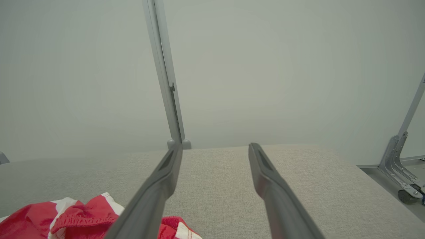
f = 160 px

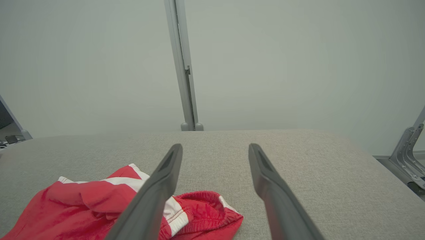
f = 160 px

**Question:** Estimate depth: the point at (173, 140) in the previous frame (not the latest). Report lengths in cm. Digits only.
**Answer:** 78.8

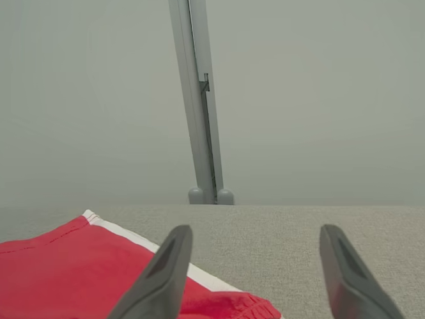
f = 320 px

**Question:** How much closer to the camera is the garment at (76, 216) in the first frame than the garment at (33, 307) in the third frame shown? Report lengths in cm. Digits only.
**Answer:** 3.9

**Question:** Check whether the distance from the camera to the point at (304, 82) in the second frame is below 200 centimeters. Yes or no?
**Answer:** Yes.

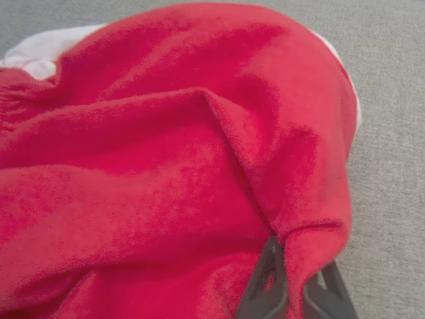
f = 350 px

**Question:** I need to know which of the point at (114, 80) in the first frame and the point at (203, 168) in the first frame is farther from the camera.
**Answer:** point at (114, 80) in the first frame

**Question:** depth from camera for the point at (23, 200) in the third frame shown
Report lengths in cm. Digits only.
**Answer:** 90.7

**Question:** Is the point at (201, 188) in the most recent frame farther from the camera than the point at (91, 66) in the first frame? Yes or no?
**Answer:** No.

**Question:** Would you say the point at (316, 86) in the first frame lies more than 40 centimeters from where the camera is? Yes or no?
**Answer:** Yes.

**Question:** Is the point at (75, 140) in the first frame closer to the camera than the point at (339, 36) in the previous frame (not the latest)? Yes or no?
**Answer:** No.

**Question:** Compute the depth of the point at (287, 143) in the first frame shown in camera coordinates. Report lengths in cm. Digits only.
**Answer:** 75.9

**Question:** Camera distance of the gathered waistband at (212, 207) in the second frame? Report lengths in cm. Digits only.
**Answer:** 22.9

